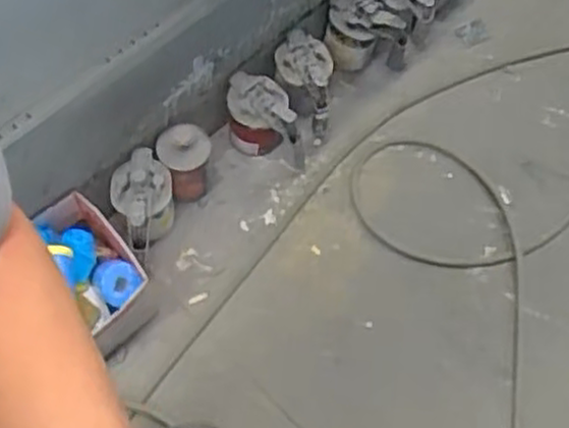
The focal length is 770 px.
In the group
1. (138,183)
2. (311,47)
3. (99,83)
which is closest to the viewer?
(99,83)

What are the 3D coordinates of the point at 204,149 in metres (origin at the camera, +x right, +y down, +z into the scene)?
(-0.152, -0.123, 1.439)

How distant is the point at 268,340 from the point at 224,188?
335mm

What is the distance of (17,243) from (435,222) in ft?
4.251

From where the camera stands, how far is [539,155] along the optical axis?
1.644 m

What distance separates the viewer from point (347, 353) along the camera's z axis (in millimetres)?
1451

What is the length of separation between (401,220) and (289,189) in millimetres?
235

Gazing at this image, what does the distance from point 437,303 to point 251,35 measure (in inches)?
24.87

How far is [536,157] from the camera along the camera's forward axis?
5.381 feet

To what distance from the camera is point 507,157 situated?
1629 millimetres

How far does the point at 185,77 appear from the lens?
4.706 feet

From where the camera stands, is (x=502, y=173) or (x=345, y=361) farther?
(x=502, y=173)

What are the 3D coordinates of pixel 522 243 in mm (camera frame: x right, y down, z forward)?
(470, 54, 1560)

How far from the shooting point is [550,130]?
1.685m

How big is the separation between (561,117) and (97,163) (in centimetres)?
101.1

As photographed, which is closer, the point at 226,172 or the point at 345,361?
the point at 345,361

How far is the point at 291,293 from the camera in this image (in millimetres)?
1498

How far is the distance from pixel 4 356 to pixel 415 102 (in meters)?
1.500

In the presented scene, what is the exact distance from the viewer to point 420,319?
4.858 ft

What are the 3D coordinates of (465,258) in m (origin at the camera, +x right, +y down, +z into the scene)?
(0.352, 0.083, 1.531)

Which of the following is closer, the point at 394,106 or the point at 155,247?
the point at 155,247

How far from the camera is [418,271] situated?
1.526m

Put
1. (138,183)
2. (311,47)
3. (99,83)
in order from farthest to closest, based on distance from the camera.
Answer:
(311,47), (138,183), (99,83)
